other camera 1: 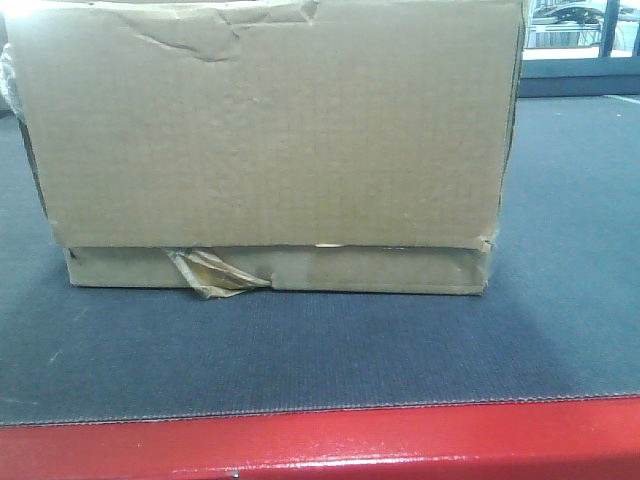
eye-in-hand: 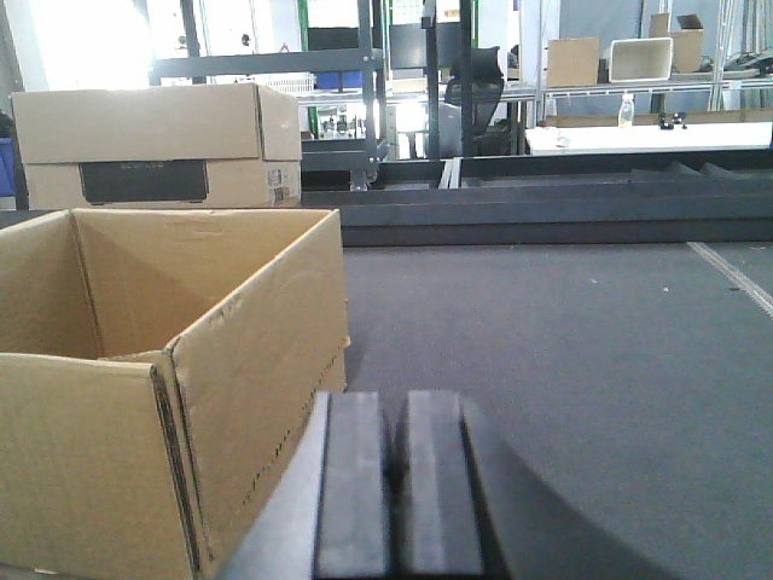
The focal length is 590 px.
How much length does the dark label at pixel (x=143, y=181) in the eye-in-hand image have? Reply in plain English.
It's about 25.0 cm long.

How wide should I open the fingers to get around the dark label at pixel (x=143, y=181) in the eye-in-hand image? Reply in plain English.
Approximately 7.9 cm.

